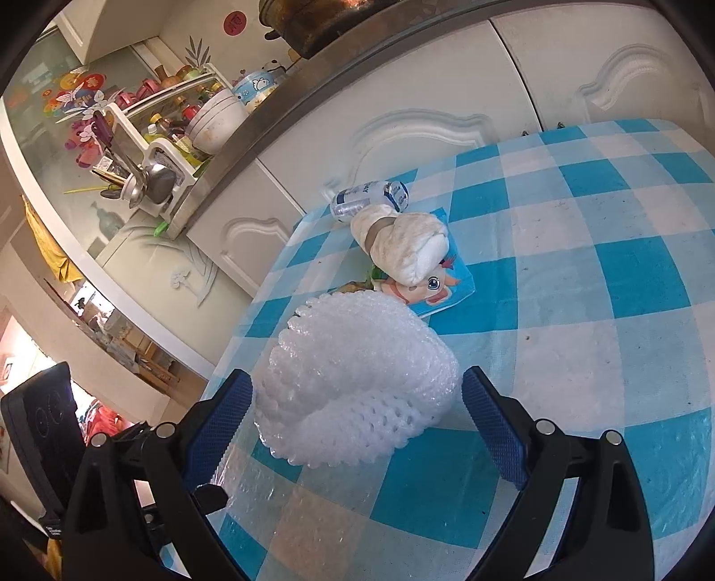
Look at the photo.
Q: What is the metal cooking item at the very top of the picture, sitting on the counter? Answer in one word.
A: Pot
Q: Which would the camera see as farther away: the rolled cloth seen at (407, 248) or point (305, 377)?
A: rolled cloth seen at (407, 248)
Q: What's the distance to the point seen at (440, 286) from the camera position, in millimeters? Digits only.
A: 163
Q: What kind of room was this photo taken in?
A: It was taken in a kitchen.
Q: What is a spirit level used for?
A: A spirit level is used to check whether a surface is perfectly horizontal or vertical.
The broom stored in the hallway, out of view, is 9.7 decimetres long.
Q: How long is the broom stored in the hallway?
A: The broom is 9.7 decimetres long.
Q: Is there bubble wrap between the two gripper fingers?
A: Yes, a bundle of bubble wrap is between the gripper fingers.
